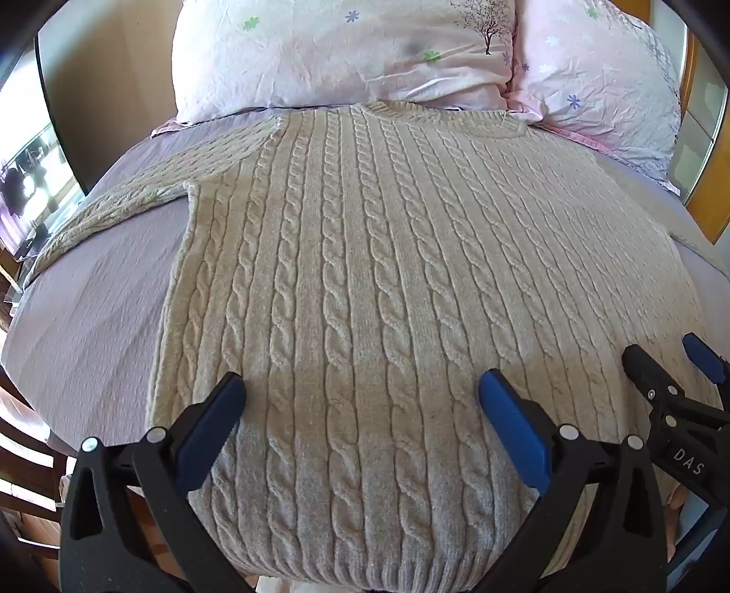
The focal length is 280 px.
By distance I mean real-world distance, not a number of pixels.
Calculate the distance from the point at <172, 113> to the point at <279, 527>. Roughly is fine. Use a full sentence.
The direct distance between the point at <172, 113> and the point at <279, 527> works out to 31 in.

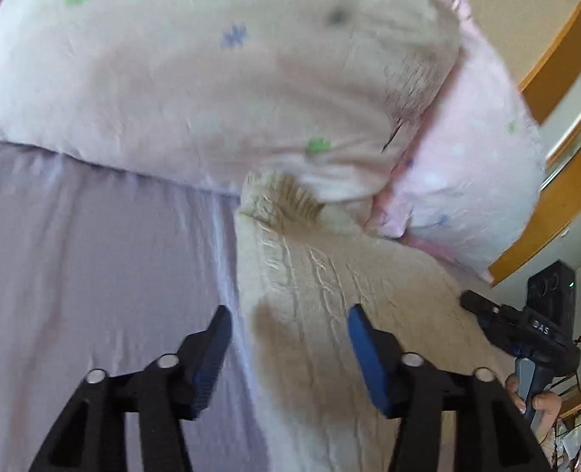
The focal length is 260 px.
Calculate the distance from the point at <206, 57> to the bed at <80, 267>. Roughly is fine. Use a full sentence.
The direct distance between the point at <206, 57> and the bed at <80, 267> works out to 6 in.

